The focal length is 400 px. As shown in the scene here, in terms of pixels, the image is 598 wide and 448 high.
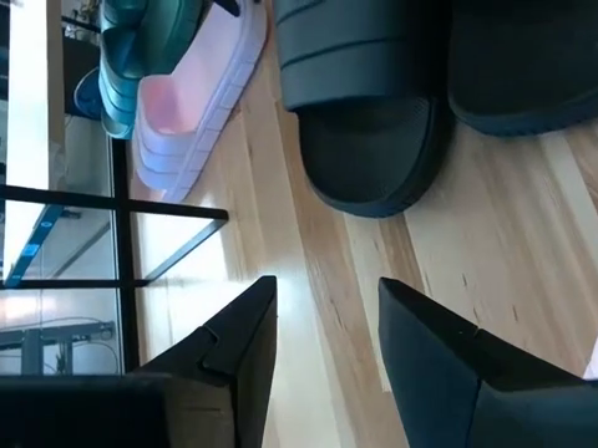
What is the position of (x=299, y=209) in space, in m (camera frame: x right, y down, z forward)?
(0.000, -0.011, 0.307)

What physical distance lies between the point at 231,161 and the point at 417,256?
215 mm

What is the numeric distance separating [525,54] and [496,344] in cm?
15.1

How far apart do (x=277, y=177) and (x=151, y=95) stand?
0.21 m

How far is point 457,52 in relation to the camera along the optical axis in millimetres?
191

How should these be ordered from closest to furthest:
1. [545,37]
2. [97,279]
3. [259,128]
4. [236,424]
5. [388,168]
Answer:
[236,424] → [545,37] → [388,168] → [259,128] → [97,279]

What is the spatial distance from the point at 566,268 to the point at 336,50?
0.15 metres

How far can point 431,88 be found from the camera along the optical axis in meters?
0.20

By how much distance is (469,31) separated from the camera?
0.19 meters

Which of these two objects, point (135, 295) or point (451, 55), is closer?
point (451, 55)

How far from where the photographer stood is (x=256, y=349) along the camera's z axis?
71 mm

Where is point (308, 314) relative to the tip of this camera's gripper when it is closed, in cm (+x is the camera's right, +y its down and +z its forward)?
(-0.3, 4.5, 18.3)

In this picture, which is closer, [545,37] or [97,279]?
[545,37]

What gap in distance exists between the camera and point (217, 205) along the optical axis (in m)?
0.39

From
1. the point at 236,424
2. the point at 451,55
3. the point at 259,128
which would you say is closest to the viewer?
the point at 236,424

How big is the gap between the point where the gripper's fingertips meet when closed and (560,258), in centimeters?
12.7

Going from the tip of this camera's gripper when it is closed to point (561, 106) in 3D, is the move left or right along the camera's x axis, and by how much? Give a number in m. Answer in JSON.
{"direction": "right", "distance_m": 0.094}

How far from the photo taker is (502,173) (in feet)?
0.65

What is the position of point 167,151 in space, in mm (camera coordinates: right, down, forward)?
(-134, -74, 411)

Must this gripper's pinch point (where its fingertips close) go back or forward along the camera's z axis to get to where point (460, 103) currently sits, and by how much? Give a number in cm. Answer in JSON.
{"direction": "forward", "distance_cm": 7.8}

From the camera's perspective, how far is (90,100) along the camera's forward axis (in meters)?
0.62

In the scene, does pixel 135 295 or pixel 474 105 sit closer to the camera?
pixel 474 105

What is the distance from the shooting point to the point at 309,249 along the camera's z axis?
296mm

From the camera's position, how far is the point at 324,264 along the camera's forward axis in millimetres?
283

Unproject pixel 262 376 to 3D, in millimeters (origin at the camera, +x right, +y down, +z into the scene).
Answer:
(-7, 31, 81)

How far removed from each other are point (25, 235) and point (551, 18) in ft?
1.24

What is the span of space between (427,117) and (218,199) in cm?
24.0
